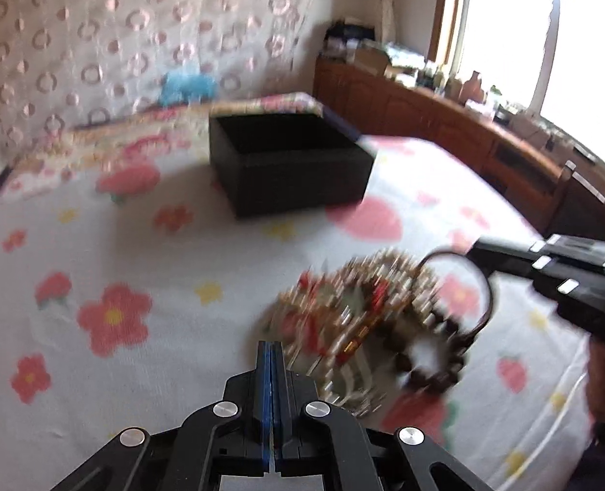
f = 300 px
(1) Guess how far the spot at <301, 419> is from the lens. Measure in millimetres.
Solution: 70 mm
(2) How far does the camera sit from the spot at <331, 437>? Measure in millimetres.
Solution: 60 mm
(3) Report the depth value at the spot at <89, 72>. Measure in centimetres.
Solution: 129.4 cm
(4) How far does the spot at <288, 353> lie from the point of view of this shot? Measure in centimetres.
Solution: 15.5 cm
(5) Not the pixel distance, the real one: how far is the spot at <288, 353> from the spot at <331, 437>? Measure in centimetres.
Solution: 9.8 cm
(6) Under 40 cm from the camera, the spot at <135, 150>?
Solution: no
